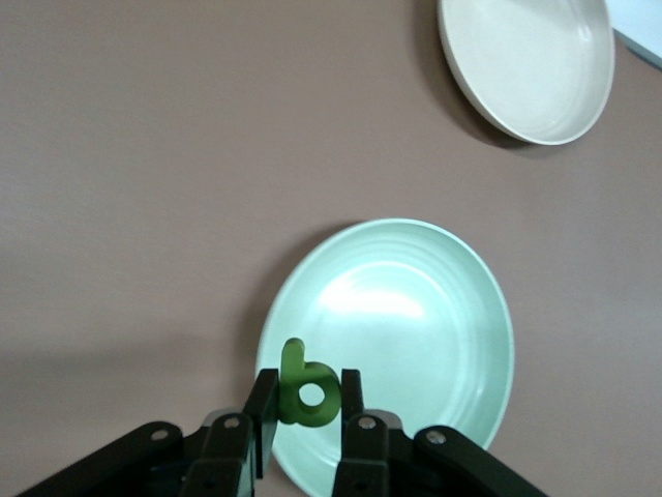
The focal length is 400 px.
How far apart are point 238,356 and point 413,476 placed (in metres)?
0.174

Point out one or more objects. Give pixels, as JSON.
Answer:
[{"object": "green letter", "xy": [305, 387]}]

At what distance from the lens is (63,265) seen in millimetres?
225

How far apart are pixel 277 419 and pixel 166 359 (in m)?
0.122

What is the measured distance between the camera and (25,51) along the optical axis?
223mm

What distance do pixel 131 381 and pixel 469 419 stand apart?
0.800ft

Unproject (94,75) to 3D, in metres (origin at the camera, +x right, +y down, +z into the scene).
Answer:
(-0.142, -0.105, 0.235)

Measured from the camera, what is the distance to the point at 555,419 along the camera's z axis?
36.5 centimetres

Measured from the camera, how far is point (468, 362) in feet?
1.044

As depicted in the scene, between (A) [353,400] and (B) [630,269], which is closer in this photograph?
(A) [353,400]

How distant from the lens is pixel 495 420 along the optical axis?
0.306m

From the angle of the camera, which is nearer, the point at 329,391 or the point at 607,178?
the point at 329,391

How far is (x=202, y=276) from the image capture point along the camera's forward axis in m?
0.253

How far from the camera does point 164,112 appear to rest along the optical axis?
24.9cm

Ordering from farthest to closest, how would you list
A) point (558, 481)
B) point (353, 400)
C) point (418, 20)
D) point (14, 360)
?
1. point (558, 481)
2. point (418, 20)
3. point (14, 360)
4. point (353, 400)

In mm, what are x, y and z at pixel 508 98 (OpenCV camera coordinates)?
(155, -137, 355)

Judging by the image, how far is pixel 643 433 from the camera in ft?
1.347

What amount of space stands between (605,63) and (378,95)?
9.90 inches
